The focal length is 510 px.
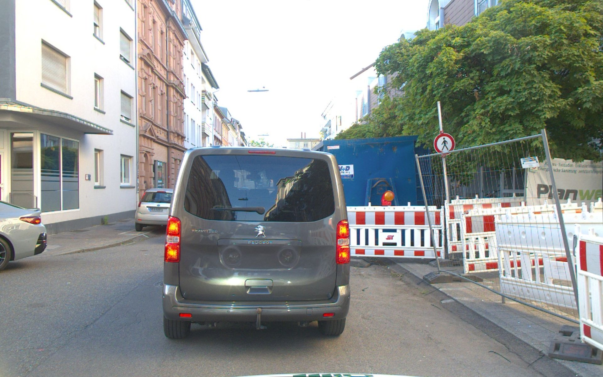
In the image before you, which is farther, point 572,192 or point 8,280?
point 572,192

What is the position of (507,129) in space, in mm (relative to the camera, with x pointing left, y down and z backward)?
(-3591, -948, -9042)

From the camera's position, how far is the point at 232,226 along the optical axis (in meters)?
4.63

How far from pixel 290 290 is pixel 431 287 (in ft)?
12.7

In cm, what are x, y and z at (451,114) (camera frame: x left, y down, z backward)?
(-359, -167, -1257)

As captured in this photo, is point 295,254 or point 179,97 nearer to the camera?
point 295,254

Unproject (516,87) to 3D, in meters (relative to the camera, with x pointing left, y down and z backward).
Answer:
(-3.72, -1.65, -8.99)

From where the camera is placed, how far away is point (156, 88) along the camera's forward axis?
30.1 metres

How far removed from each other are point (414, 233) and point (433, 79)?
11.7 feet

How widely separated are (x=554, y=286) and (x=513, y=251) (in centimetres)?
74

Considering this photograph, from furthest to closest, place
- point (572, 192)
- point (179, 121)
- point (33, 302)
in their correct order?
point (179, 121), point (572, 192), point (33, 302)

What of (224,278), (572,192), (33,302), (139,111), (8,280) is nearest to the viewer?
(224,278)

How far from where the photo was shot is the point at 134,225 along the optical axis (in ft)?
67.0

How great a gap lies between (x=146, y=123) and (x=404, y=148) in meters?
18.8

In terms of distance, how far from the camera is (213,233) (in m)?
4.62

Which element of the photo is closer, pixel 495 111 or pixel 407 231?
pixel 495 111

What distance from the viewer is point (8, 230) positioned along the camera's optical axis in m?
9.05

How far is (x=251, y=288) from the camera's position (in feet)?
15.1

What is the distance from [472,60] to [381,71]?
253 cm

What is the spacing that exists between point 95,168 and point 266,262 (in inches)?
668

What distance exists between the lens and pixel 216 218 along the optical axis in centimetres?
459

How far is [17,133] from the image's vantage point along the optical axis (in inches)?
587

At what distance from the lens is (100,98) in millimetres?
20743
